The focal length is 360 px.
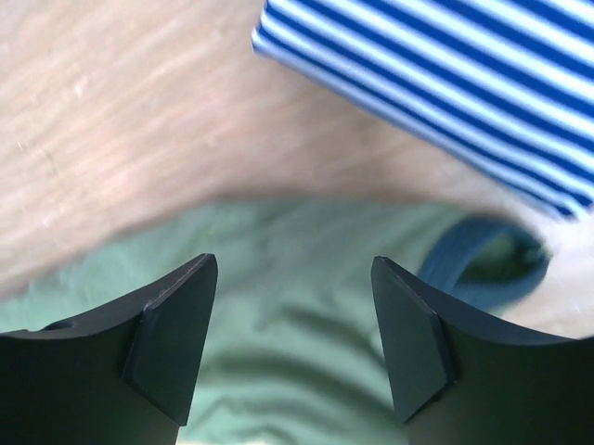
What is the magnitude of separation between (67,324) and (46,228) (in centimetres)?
23.6

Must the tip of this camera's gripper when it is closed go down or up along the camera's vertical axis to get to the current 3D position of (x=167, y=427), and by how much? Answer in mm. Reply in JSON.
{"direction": "down", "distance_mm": 38}

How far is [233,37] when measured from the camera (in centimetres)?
18.8

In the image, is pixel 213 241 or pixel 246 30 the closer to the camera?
pixel 246 30

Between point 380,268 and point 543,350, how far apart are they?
93 mm

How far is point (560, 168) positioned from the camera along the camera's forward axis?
133 mm

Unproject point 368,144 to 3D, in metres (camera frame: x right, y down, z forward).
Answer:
(0.035, -0.040, 0.184)

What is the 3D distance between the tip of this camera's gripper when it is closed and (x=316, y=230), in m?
0.059

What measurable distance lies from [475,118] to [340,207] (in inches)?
3.25

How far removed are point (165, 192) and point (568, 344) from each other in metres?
0.221

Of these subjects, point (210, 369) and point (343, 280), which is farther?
point (210, 369)

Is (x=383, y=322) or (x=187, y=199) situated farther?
(x=187, y=199)

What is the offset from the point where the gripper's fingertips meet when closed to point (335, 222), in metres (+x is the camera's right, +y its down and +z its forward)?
(0.023, -0.018, 0.052)

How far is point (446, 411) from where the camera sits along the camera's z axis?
0.076 meters

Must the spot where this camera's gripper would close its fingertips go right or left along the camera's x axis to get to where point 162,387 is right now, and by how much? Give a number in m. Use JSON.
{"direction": "left", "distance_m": 0.033}

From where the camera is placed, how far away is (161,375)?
9.3cm

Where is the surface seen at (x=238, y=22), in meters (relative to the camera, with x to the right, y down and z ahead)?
(-0.031, -0.103, 0.185)

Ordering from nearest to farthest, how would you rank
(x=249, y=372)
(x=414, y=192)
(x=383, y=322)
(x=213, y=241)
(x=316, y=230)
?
(x=383, y=322)
(x=414, y=192)
(x=316, y=230)
(x=213, y=241)
(x=249, y=372)

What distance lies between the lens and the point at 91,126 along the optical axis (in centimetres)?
23.0

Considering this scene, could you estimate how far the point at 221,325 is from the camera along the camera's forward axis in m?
0.245

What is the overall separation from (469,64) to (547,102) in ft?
0.096

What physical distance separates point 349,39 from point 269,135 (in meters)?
0.073

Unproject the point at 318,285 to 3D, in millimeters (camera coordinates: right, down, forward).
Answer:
(12, 37, 215)

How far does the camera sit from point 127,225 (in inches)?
9.62

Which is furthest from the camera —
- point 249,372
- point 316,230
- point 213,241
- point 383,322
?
point 249,372

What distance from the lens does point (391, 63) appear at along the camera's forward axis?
137 mm

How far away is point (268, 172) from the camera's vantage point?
8.05 inches
